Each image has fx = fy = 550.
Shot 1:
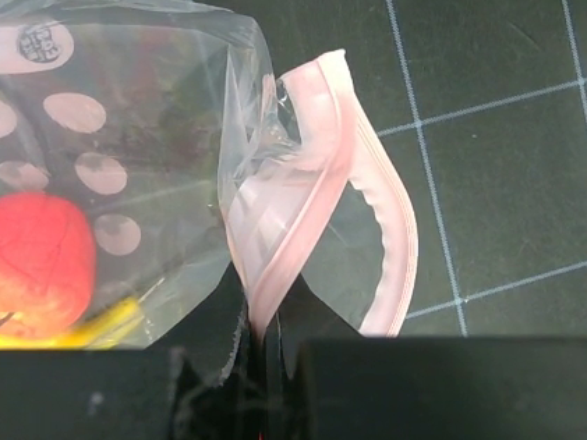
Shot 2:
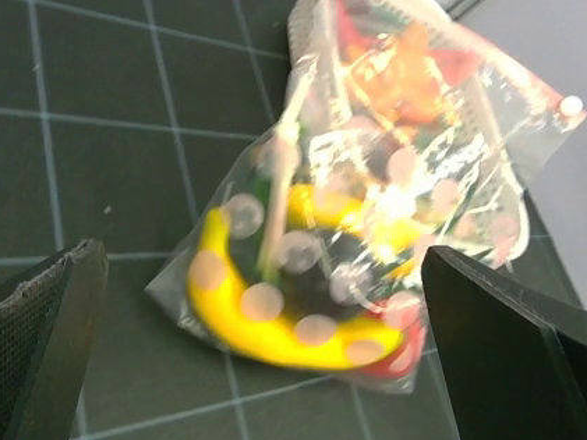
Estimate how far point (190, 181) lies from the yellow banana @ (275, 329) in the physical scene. 14.7 cm
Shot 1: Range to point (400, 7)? 30.4 cm
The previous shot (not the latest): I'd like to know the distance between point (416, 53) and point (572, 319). 18.8 cm
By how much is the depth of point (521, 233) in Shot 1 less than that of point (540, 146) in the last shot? 9.7 cm
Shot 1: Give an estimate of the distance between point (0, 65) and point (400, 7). 21.7 cm
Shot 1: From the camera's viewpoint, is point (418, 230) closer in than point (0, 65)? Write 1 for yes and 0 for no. 0
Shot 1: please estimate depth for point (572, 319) 34.2 cm
